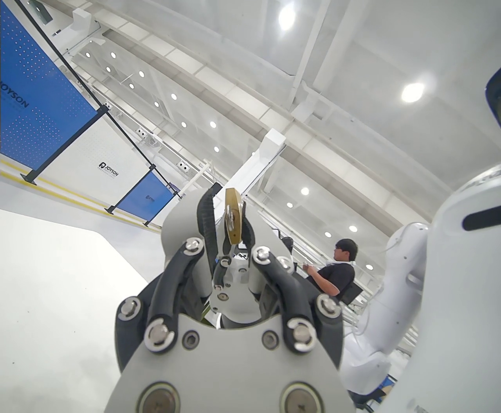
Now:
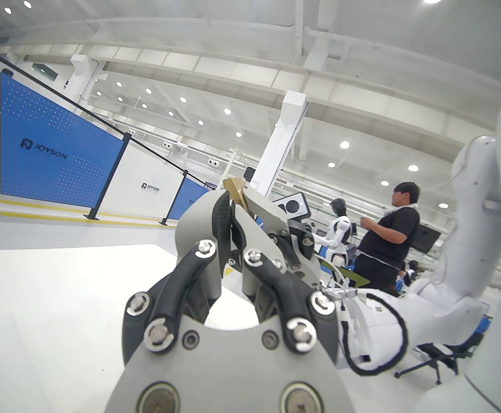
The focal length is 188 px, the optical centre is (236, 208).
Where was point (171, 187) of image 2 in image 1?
[131, 177]
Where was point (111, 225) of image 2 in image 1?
[47, 196]
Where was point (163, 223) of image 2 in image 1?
[109, 210]
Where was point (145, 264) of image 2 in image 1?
[83, 252]
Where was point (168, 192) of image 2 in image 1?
[126, 180]
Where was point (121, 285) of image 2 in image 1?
[51, 269]
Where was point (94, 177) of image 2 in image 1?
[48, 137]
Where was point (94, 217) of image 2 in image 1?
[31, 180]
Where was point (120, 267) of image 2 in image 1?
[54, 248]
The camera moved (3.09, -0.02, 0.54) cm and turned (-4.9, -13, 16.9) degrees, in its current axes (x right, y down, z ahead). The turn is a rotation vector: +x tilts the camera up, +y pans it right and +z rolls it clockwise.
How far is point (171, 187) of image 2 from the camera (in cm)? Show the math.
In image 1: (131, 177)
Lens distortion: small
With the camera's turn undone = (131, 177) rotated by (4.9, 13, -16.9) degrees = (174, 188)
Disparity in x = 174 - 171 = 3 px, too small to triangulate
Depth: about 346.4 cm
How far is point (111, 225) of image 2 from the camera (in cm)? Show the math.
In image 1: (47, 196)
Lens distortion: too large to triangulate
Depth: about 231.8 cm
